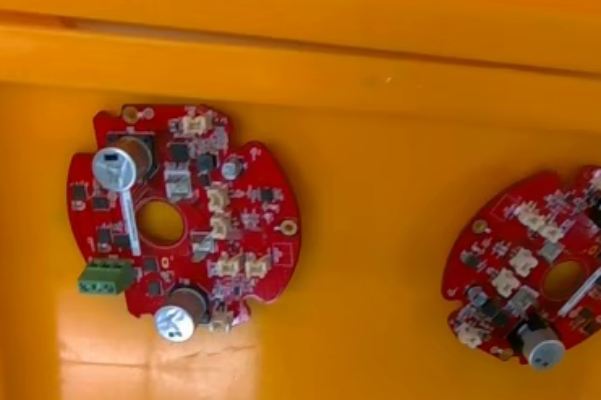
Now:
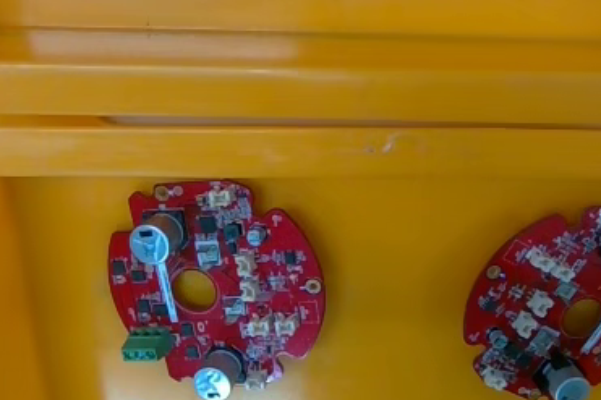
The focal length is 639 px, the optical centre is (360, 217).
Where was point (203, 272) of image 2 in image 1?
[171, 204]
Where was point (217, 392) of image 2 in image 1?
[179, 332]
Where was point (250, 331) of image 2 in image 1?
[218, 270]
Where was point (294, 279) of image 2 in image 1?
[268, 218]
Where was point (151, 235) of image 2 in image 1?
[117, 159]
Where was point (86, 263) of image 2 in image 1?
[43, 185]
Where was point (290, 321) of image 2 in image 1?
[262, 262]
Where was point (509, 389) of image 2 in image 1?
[482, 347]
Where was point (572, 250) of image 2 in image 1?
[562, 209]
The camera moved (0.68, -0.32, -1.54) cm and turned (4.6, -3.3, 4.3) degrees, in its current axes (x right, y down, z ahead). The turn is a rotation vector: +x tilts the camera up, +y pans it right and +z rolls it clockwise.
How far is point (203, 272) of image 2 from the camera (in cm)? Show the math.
In image 1: (171, 204)
Lens distortion: small
Corrected for the turn = (171, 204) rotated by (-4.6, 3.3, -4.3) degrees = (211, 268)
Shift in x = 211 − 203 = 8 px, too small to triangulate
Estimated depth ≈ 25.7 cm
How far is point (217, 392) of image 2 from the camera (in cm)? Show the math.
In image 1: (179, 332)
Lens distortion: small
Corrected for the turn = (179, 332) rotated by (-4.6, 3.3, -4.3) degrees = (226, 396)
Shift in x = 226 − 217 = 9 px, too small to triangulate
Estimated depth ≈ 25.6 cm
